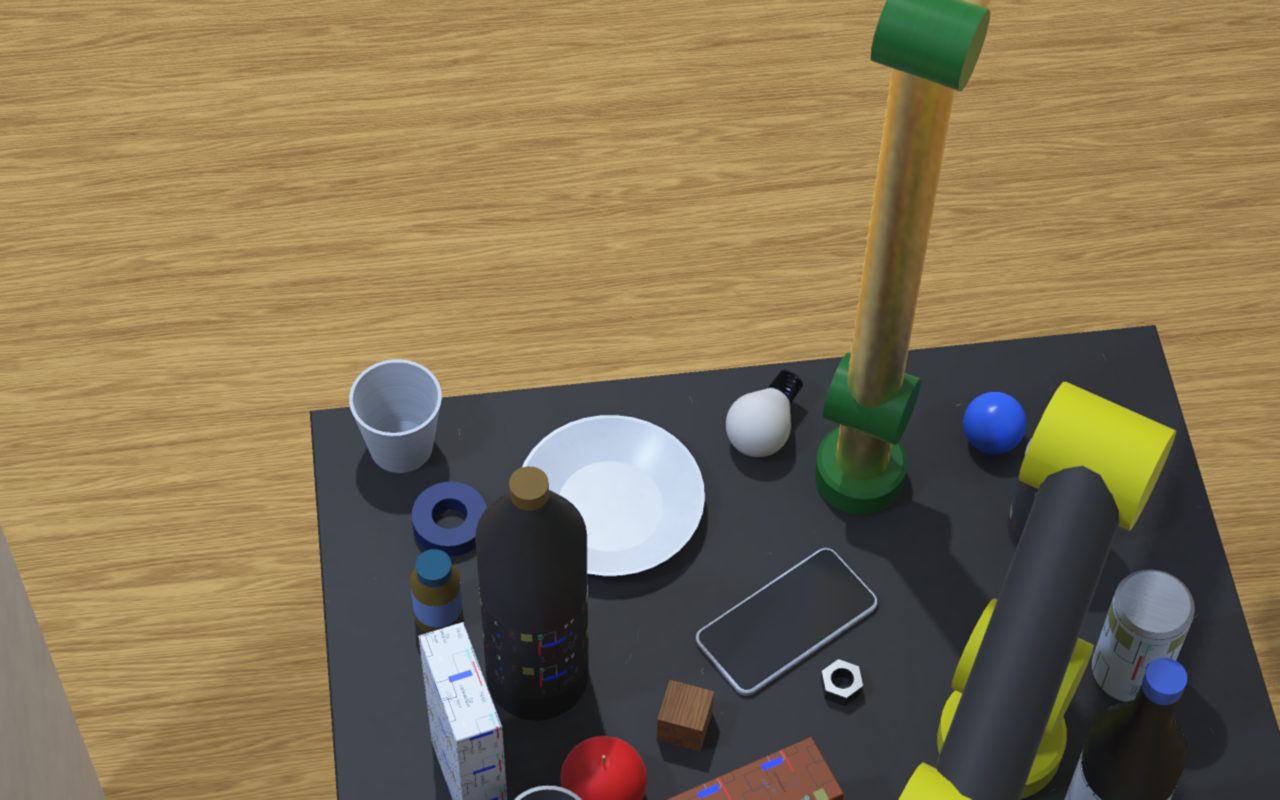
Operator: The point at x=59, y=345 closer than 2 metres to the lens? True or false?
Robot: False.
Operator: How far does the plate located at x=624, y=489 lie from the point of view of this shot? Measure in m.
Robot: 2.25 metres.
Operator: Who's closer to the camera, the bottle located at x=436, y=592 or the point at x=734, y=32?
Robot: The bottle located at x=436, y=592.
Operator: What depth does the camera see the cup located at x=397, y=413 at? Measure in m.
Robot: 2.28 metres.
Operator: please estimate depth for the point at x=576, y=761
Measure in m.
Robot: 2.03 metres.
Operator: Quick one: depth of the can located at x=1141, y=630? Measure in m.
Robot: 2.04 metres.
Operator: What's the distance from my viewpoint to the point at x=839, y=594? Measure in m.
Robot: 2.18 metres.
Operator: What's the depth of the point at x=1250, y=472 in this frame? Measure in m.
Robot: 3.19 metres.
